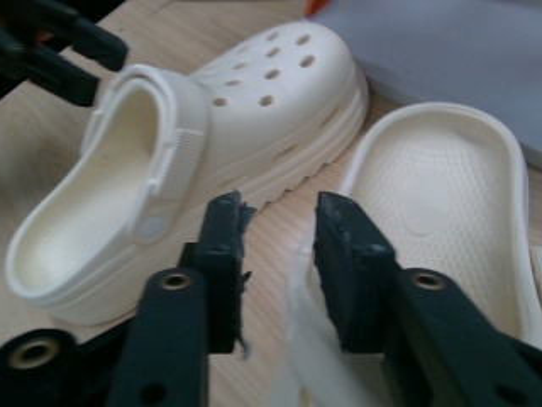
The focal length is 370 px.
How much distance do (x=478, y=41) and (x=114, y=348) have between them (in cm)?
29.7

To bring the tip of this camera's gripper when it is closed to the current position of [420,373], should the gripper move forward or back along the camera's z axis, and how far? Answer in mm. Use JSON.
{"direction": "back", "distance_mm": 44}

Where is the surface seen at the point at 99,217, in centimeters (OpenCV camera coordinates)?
(-11.5, 1.0, 24.0)

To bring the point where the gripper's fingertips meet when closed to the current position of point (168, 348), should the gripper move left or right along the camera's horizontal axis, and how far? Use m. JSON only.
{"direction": "left", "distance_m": 0.018}

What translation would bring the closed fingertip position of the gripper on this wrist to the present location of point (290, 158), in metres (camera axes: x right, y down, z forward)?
(0.010, -0.035, 0.121)

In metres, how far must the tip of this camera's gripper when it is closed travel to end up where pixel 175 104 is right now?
0.094

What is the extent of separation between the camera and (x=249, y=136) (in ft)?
0.669

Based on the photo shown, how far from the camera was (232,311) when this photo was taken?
7.7cm

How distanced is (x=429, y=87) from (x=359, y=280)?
21.8cm

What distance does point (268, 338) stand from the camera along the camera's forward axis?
0.205m

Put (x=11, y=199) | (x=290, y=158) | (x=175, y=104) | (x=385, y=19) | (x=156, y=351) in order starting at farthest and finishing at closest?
(x=11, y=199) > (x=385, y=19) > (x=290, y=158) > (x=175, y=104) > (x=156, y=351)

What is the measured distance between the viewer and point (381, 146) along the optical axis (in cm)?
19.5

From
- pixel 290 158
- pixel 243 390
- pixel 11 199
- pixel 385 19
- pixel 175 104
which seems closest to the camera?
pixel 175 104

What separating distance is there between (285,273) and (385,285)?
0.484ft

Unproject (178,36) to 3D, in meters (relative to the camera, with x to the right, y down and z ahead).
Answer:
(-0.100, -0.180, 0.390)

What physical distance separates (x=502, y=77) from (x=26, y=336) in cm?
28.2

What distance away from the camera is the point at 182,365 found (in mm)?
52

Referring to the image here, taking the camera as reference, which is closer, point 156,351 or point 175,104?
point 156,351

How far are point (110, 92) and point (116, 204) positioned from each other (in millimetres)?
74

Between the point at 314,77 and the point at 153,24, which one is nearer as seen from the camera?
the point at 314,77

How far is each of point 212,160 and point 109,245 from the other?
0.073 metres

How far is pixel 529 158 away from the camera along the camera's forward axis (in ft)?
0.709

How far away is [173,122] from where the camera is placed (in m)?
0.172

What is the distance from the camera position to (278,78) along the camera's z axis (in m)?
0.214

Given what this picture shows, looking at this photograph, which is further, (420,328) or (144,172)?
(144,172)

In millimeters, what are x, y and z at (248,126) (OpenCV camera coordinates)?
(-13, -42, 202)

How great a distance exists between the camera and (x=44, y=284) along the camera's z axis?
8.50 inches
